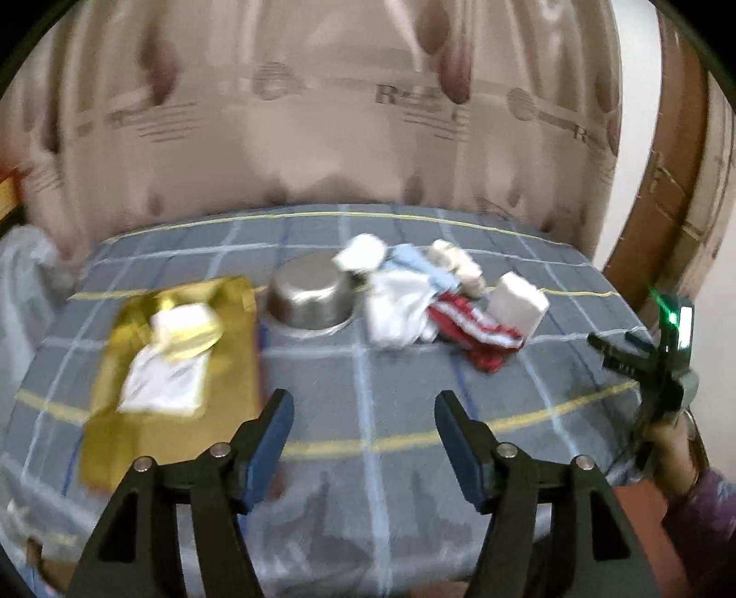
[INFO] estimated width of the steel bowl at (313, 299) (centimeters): 10.6
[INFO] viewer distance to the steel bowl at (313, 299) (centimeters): 30.8
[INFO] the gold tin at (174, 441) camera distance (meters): 0.197
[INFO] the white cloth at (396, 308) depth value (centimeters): 28.6
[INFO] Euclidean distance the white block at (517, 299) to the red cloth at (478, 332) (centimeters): 7.9
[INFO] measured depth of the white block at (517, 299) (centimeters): 30.4
